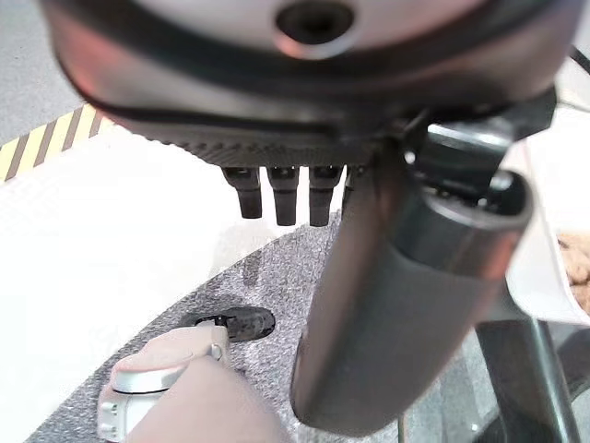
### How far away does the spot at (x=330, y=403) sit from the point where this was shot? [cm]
8.0

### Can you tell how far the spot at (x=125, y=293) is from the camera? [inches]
22.3

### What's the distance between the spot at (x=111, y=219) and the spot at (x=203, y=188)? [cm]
19.7

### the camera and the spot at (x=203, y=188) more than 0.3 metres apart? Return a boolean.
true

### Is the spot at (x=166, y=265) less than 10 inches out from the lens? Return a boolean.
false

